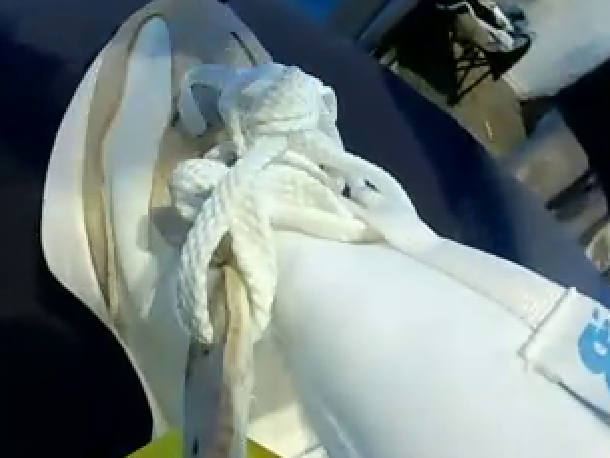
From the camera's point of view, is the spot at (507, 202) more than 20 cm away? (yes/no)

Yes

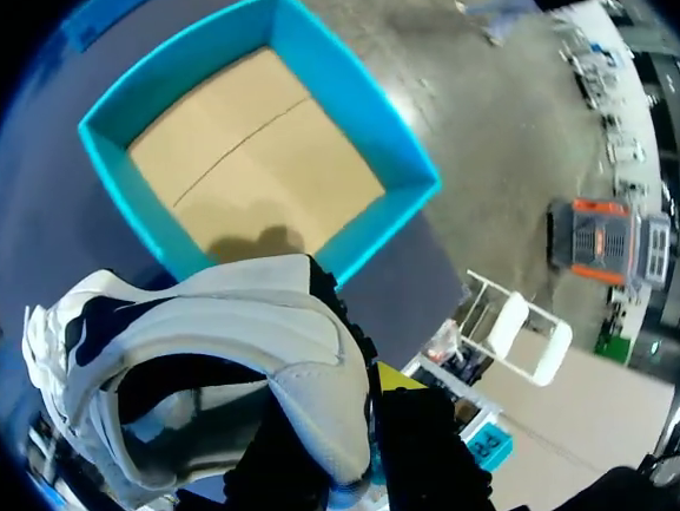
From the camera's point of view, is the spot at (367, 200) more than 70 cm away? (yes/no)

No

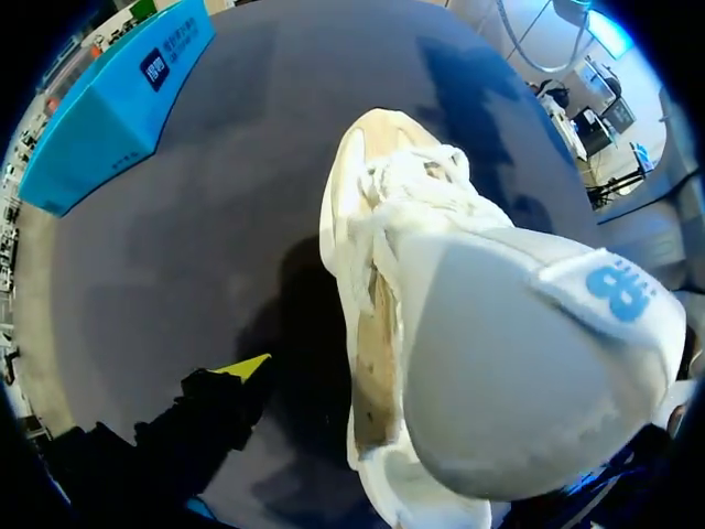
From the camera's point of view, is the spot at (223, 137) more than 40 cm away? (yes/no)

No

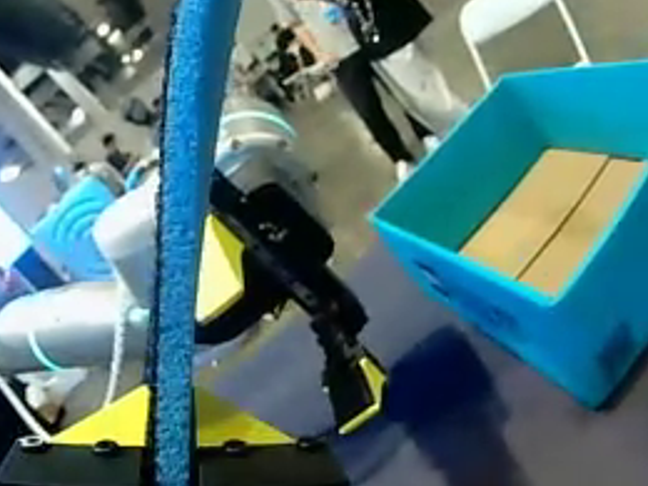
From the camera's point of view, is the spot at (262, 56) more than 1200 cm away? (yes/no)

No

